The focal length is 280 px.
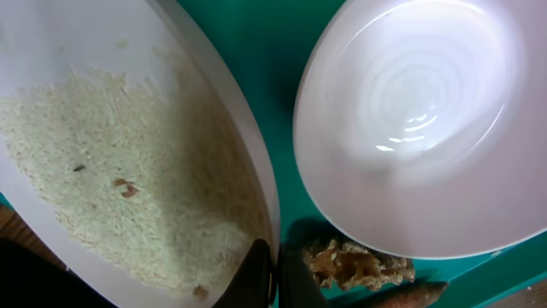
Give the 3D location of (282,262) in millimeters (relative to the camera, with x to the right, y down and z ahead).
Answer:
(2, 29, 76)

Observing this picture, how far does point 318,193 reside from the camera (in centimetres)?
11.1

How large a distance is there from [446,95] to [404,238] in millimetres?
71

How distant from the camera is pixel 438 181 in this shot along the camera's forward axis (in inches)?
5.59

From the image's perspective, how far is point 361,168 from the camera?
14.2 cm

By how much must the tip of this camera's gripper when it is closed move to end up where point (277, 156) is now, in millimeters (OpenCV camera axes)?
(3, -33, 59)

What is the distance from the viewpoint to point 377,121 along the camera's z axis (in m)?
0.139

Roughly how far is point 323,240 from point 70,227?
0.482 feet

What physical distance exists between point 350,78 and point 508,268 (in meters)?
0.158

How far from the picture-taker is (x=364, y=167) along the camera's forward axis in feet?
0.469

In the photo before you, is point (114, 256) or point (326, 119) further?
point (114, 256)

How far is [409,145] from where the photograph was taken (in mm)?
144

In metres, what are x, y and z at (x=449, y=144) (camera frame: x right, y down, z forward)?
(0.090, -0.005, 0.142)

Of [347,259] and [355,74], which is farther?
[347,259]

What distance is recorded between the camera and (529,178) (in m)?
0.120

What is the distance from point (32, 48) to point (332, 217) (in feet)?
0.508

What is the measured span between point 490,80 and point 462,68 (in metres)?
0.015

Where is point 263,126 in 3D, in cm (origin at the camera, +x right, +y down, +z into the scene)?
(-0.6, -1.5, 14.6)

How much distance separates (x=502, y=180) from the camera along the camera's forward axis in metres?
0.126

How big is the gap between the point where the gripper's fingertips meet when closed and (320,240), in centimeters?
7.8

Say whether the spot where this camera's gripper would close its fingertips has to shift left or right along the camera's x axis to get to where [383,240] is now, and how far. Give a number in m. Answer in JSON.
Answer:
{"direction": "right", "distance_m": 0.048}

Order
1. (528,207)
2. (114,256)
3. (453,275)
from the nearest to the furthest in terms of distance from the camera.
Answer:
1. (528,207)
2. (114,256)
3. (453,275)

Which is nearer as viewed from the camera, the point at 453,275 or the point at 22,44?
the point at 22,44

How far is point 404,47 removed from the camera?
123 millimetres

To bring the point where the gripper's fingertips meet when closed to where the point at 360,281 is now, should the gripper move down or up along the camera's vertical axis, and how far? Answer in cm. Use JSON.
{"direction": "down", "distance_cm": 3.8}

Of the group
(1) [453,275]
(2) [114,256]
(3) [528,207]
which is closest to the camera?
(3) [528,207]

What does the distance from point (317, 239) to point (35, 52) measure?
0.565 ft
